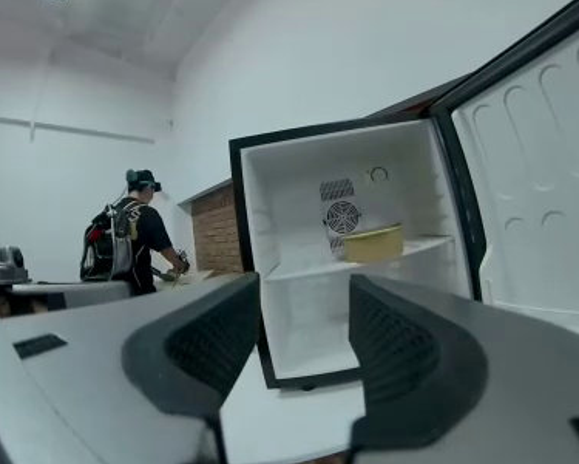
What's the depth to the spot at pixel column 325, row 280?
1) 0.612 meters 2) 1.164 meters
1) 0.612 meters
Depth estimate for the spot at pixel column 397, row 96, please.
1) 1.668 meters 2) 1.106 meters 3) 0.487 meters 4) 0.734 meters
4) 0.734 meters
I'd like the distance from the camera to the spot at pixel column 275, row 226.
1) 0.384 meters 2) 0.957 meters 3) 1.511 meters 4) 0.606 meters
4) 0.606 meters
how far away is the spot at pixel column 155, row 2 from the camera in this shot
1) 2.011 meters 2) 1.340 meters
2) 1.340 meters
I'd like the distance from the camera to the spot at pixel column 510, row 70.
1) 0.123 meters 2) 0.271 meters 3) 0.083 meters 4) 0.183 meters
4) 0.183 meters
